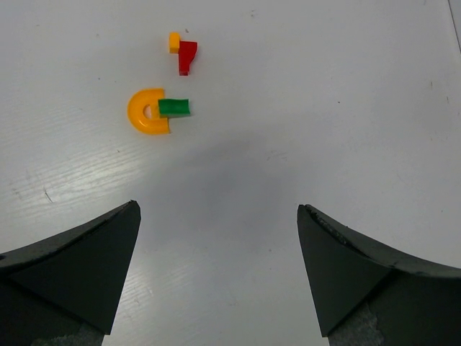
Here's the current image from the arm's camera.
At what distance from the camera does the green cylindrical brick near (175,108) appear?
Answer: Around 11.4 inches
How should I move, left or right, to get my gripper in line with the green cylindrical brick near (175,108)?
Answer: Left
